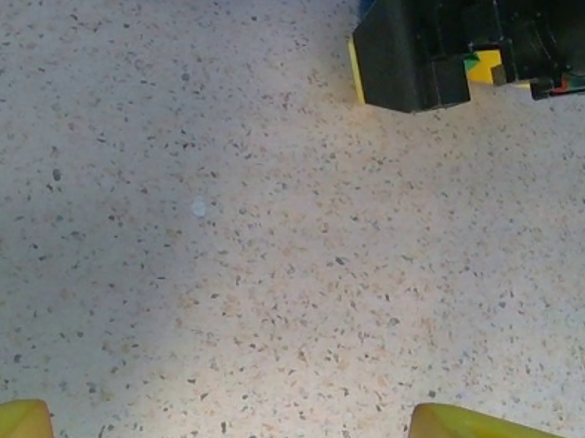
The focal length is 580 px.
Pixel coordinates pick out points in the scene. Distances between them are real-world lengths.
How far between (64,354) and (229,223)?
0.09 m

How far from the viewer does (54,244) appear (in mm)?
224

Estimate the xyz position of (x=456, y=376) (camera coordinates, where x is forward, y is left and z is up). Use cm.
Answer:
(28.7, -7.8, -7.5)

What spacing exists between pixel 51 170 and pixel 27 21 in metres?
0.08

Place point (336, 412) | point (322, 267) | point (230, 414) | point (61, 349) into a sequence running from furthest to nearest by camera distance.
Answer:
point (322, 267) > point (336, 412) > point (230, 414) > point (61, 349)

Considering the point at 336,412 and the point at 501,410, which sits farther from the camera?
the point at 501,410

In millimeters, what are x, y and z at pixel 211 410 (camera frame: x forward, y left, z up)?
(227, 32, -76)

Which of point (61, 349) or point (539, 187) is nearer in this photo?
point (61, 349)

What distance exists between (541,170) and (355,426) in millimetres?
213

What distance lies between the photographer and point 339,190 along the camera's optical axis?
299 mm

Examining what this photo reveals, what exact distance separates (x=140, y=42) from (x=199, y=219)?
0.10 m

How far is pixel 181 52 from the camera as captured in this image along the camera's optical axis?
0.29 m

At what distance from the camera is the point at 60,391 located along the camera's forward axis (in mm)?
204

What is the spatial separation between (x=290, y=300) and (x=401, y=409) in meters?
0.07

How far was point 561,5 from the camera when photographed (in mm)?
252

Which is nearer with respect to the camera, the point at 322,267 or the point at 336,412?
the point at 336,412

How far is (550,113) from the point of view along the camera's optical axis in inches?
15.89

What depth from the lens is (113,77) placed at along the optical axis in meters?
0.27

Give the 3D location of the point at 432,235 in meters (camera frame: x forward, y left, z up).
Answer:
(0.316, -0.073, -0.009)

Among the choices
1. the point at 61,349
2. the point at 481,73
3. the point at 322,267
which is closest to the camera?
the point at 61,349

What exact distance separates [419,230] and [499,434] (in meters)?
0.23

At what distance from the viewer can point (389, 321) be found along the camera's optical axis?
0.28 meters

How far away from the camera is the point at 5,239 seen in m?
0.22
